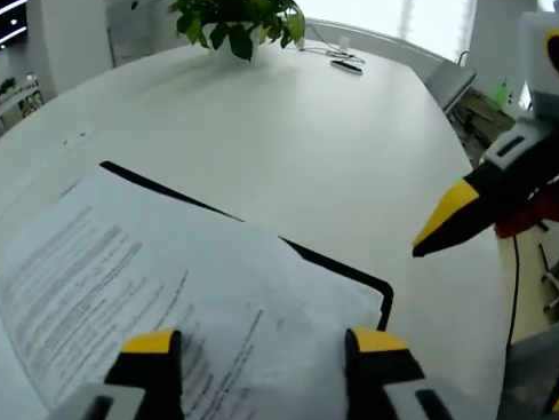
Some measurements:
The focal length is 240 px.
1. Looking at this photo, would you say the slightly creased printed page at [89, 279] is nearer to the camera than the point at [424, 81]? Write 1 for yes and 0 for no.
1
2. Quick check: how far is the point at [88, 228] from the point at [322, 287]?
186 millimeters.
3. how far away is the point at [332, 267] from the slightly creased printed page at [89, 279]
172 millimeters.
4. Please report the distance between the lens and the point at [88, 228].
152 millimeters.
5. Which of the point at [332, 267] and the point at [247, 390] is at the greater distance from the camera?
The point at [332, 267].
6. I need to know which is nearer the camera, the point at [256, 120] or the point at [129, 55].
The point at [256, 120].
